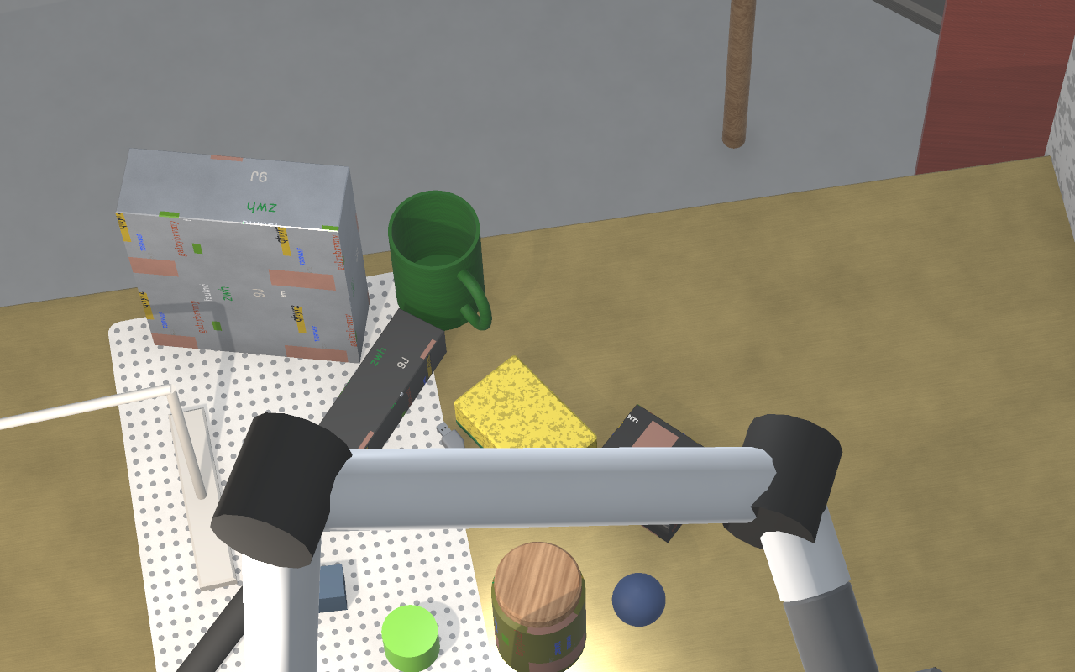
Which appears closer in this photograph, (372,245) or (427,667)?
(427,667)

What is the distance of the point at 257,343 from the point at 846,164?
1182 millimetres

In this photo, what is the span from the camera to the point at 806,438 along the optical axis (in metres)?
1.78

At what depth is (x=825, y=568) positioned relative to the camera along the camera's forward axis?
70.11 inches

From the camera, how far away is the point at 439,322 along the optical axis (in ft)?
7.87

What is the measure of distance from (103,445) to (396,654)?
32.4 centimetres

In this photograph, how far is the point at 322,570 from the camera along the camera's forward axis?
7.480ft

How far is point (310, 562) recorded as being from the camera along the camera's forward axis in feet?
5.28

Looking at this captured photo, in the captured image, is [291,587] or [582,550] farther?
[582,550]

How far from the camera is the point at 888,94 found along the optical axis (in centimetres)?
342.9

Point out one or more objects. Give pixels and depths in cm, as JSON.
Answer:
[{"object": "block", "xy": [332, 589], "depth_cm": 227.2}, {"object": "jar", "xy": [539, 608], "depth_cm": 216.9}]

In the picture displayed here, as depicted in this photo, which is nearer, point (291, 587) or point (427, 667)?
point (291, 587)

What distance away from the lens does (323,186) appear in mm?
2226

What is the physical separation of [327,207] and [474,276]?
19.2 cm

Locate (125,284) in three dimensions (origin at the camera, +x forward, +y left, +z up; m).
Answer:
(3.327, 0.480, 0.060)

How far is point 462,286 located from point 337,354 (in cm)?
12.4

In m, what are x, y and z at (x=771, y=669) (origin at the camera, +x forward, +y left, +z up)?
(2.263, -0.185, -0.264)

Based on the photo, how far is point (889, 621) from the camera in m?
2.28
